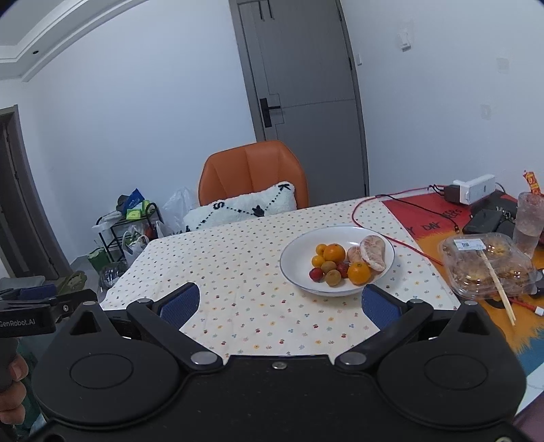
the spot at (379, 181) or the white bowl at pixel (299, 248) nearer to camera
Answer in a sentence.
When the spot at (379, 181) and the white bowl at pixel (299, 248) are compared by distance to the camera, the closer is the white bowl at pixel (299, 248).
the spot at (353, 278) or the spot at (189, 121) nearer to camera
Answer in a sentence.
When the spot at (353, 278) and the spot at (189, 121) are compared by distance to the camera, the closer is the spot at (353, 278).
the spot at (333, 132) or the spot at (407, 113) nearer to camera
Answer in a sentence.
When the spot at (333, 132) and the spot at (407, 113) are compared by distance to the camera, the closer is the spot at (407, 113).
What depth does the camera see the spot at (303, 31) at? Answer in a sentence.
From the lens, the spot at (303, 31) is about 1.6 m away.
